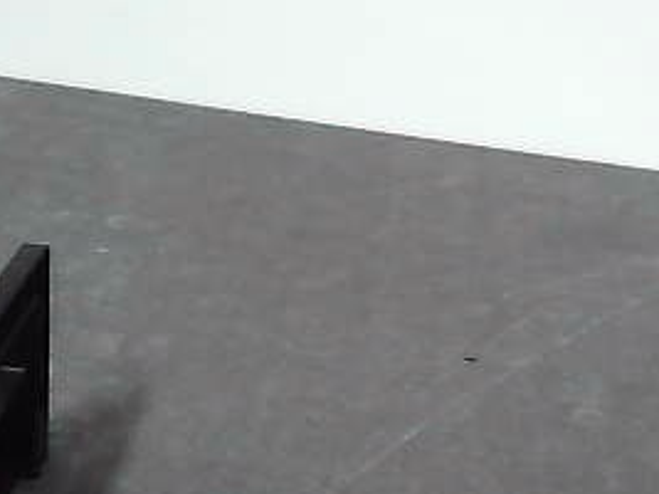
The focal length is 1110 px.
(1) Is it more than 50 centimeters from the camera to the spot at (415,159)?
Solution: Yes.
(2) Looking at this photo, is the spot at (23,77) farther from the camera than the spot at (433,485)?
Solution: Yes.
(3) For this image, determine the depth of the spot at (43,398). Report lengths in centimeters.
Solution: I'd say 35 centimeters.
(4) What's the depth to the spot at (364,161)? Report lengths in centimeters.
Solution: Maybe 68 centimeters.
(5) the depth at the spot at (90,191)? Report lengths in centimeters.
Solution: Approximately 58 centimeters.
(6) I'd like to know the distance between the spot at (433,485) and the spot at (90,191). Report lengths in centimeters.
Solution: Just about 28 centimeters.
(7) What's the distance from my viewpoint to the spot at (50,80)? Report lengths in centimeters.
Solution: Looks like 74 centimeters.
